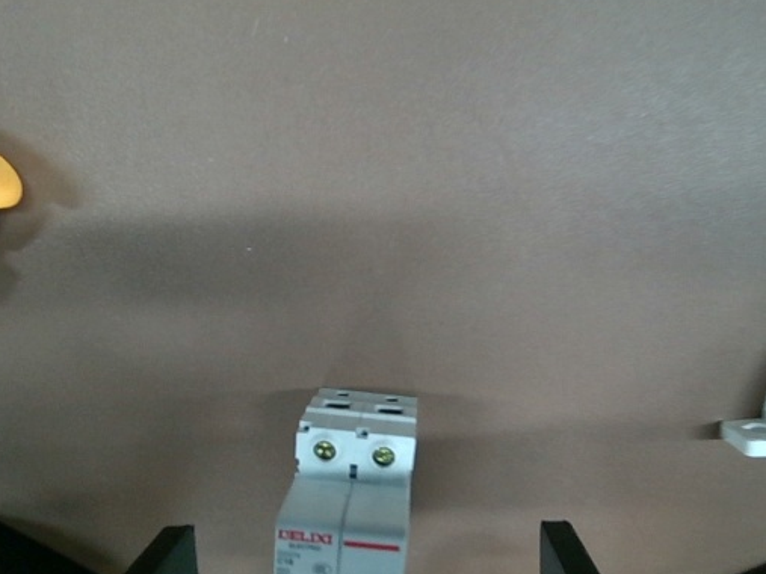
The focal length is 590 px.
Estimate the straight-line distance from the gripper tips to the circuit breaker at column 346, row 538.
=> Approximately 8 mm
